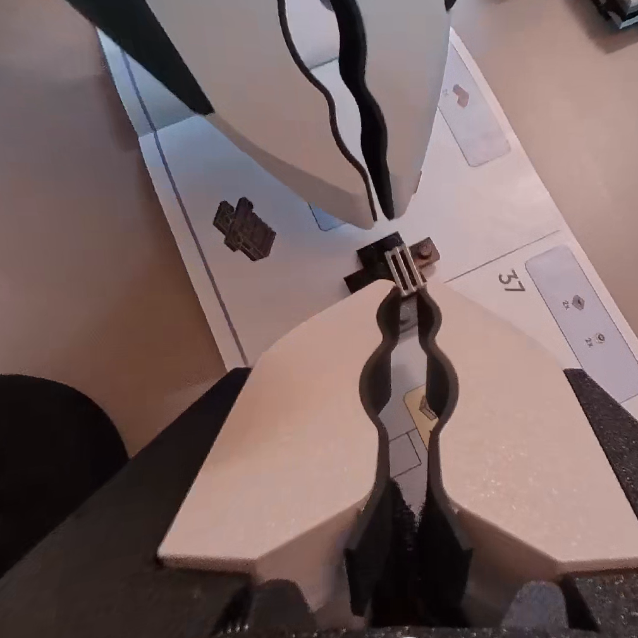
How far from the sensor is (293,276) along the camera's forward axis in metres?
0.180

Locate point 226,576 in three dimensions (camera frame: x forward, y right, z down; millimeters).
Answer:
(66, -10, 32)

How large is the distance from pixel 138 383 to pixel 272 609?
131 mm

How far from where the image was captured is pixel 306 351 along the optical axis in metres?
0.102

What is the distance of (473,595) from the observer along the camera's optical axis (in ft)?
0.452

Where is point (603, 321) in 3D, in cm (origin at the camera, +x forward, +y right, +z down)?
(15.3, 9.5, 0.1)

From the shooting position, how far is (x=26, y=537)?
155mm

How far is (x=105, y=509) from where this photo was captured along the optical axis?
0.077m

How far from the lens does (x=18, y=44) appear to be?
229 mm

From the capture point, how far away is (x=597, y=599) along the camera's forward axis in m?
0.055

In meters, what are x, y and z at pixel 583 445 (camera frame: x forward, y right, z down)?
(0.074, 0.042, 0.020)

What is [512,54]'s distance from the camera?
0.187 metres

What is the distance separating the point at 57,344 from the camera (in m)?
0.190
